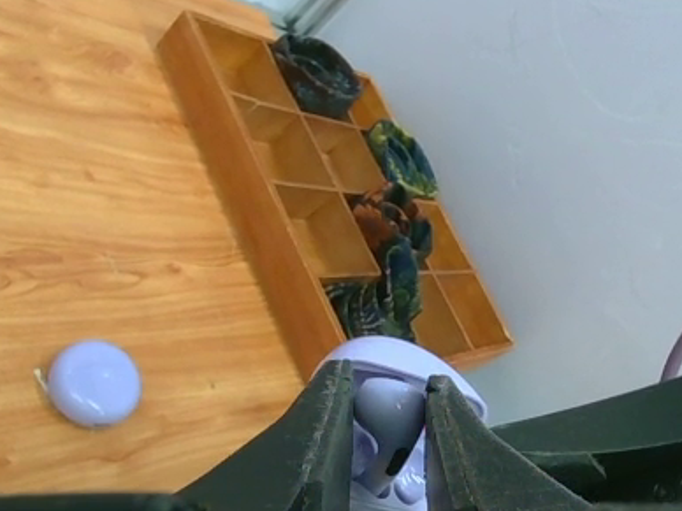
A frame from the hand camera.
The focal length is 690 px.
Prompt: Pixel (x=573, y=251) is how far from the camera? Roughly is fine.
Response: 0.67 m

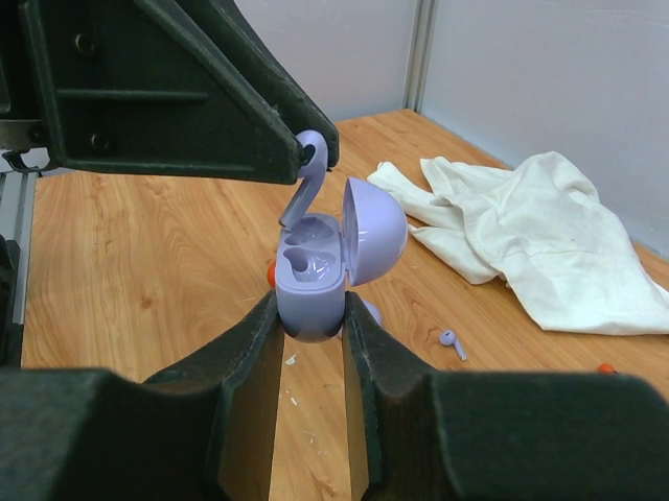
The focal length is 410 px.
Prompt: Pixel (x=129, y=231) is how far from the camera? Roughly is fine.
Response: 0.53 m

